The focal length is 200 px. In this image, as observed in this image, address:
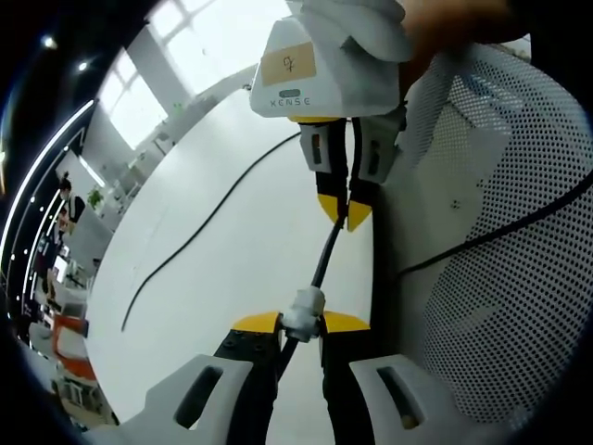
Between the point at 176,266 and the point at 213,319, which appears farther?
the point at 176,266

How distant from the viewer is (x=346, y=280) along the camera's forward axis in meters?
0.217

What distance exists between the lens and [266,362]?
62 millimetres

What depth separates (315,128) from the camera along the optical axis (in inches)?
5.71

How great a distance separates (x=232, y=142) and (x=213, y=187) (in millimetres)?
238

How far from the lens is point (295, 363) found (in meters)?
0.177

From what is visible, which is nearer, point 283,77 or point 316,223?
point 283,77

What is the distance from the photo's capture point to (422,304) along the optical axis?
158mm

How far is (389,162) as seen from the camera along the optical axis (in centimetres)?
12.6

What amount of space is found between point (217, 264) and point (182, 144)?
3.412ft

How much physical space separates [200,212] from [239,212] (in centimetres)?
12.8

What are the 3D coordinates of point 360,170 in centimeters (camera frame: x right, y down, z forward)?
(4.8, -4.1, 14.2)

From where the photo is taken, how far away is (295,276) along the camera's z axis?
0.800 ft

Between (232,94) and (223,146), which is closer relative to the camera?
(223,146)

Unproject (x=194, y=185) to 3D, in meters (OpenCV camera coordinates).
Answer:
(-0.311, -0.113, 0.518)

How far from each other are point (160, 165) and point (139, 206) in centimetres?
37.3

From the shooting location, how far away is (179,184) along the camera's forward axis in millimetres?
579
